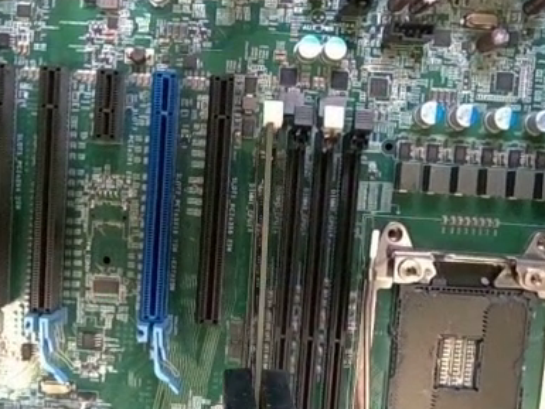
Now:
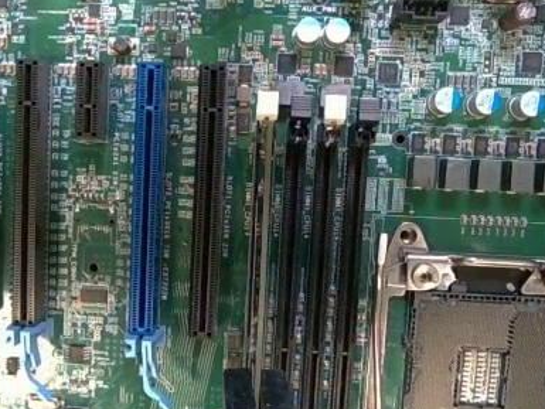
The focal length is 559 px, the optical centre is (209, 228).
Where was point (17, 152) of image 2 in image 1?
[39, 151]
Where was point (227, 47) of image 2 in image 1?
[234, 60]
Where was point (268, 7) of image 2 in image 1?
[272, 25]
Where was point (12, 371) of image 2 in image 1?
[26, 357]
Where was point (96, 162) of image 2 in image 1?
[111, 162]
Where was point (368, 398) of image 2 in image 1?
[357, 381]
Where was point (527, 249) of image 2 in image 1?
[499, 247]
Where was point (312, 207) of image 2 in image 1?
[309, 207]
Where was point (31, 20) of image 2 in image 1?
[53, 29]
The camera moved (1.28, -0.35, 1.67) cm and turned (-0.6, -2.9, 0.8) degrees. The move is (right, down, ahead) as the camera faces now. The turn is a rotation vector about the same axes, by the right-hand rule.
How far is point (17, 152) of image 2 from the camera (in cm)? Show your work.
Same point in image 1: (39, 151)
Lens distortion: small
Without the rotation = (39, 151) rotated by (0.6, 2.9, -0.8) degrees = (68, 148)
Shift in x = 68 - 17 = 51 px
Pixels from centre = 68 - 209 = -141 px
Depth = (focal length * move right - pixels from centre * move ahead) / shift = (559 * 1.28 - (-141) * 1.67) / 51 = (715.52 - (-235.47)) / 51 = 950.99 / 51 = 18.6 cm
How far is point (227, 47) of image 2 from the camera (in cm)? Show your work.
Same point in image 1: (234, 60)
Lens distortion: small
Without the rotation = (234, 60) rotated by (0.6, 2.9, -0.8) degrees = (260, 52)
Shift in x = 260 - 227 = 33 px
Pixels from centre = 260 - 209 = 51 px
Depth = (focal length * move right - pixels from centre * move ahead) / shift = (559 * 1.28 - 51 * 1.67) / 33 = (715.52 - 85.17) / 33 = 630.35 / 33 = 19.1 cm
